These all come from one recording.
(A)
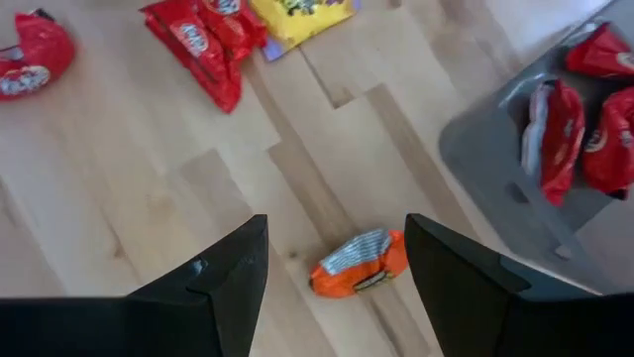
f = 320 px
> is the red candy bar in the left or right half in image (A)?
right
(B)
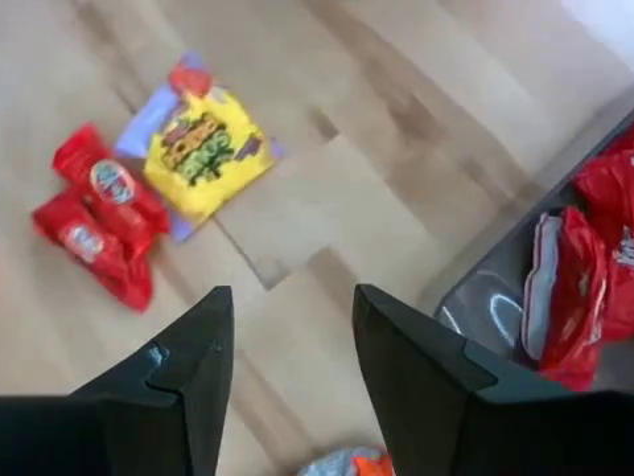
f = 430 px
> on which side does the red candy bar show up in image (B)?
left
